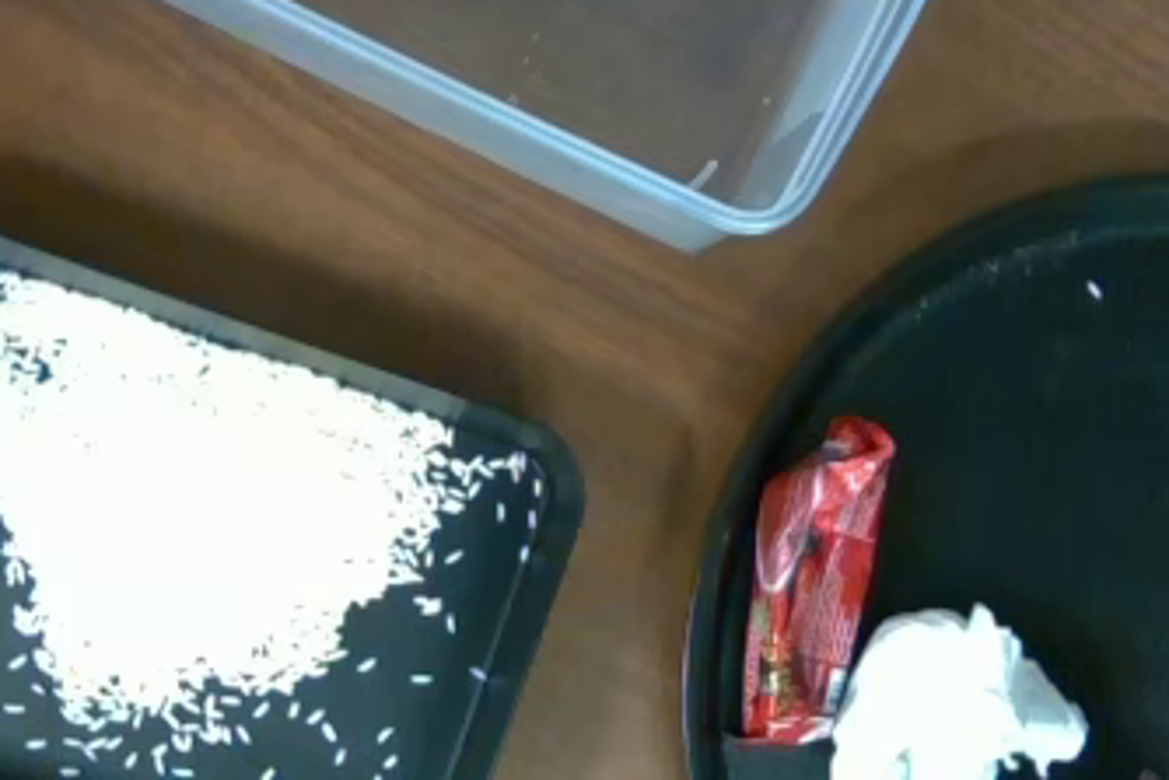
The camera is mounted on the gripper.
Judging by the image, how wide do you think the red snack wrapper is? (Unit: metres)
0.037 m

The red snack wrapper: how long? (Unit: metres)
0.112 m

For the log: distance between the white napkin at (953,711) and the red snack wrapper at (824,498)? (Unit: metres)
0.081 m

